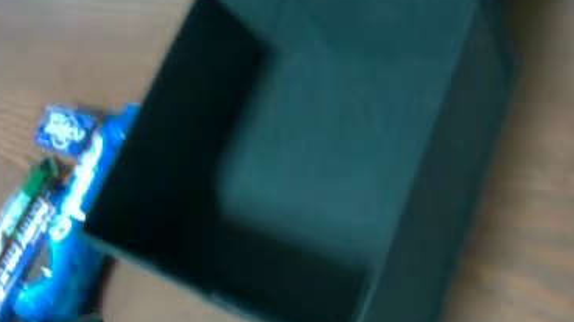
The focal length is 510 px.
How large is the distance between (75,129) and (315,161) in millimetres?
242

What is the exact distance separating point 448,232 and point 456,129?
2.10 inches

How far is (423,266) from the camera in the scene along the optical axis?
0.752 feet

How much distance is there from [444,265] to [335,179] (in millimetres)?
97

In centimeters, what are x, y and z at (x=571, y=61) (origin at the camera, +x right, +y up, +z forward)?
(16.0, 5.6, 26.7)

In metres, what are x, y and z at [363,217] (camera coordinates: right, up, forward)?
(0.046, -0.034, 0.300)

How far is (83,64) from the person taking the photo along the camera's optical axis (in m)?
0.55

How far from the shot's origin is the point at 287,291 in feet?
1.01

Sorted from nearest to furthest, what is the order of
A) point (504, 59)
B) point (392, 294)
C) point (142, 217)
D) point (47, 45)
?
point (392, 294) → point (504, 59) → point (142, 217) → point (47, 45)

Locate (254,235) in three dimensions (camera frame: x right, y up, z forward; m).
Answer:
(-0.020, -0.050, 0.340)

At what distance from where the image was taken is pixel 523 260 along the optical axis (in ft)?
0.80

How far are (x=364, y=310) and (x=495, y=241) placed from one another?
0.10 meters

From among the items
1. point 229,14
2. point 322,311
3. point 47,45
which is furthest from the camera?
point 47,45

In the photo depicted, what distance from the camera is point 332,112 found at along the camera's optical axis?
34.5 centimetres

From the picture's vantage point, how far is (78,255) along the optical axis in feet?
1.26

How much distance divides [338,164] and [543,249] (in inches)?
5.32

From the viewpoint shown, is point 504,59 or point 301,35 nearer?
point 504,59

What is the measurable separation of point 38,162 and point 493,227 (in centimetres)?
44.4

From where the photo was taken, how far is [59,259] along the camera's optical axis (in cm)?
37.8

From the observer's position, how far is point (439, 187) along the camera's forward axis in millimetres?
228

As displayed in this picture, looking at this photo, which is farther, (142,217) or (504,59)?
(142,217)

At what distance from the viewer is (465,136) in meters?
0.24

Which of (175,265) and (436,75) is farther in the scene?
(175,265)
